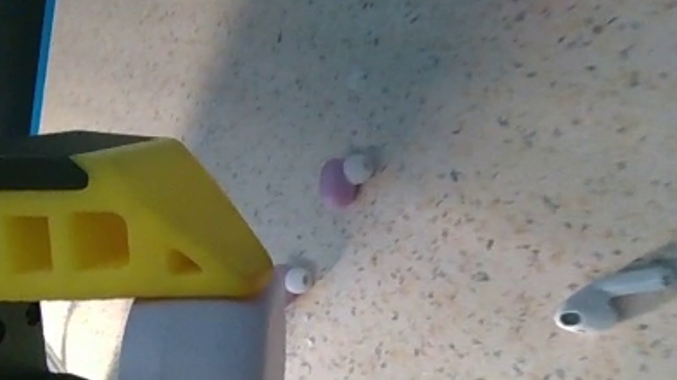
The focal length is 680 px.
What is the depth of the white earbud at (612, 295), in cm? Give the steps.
Physical size ≈ 3.2 cm
Opposite edges: (566, 328), (661, 262)
Size in the image = √((661 − 566)² + (328 − 262)²) = 116 px
Distance = focal length × physical size ÷ size in the image = 680 × 3.2 ÷ 116 = 18.8 cm
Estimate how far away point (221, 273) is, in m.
0.12
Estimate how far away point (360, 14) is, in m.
0.29
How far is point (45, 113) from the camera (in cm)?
66.6
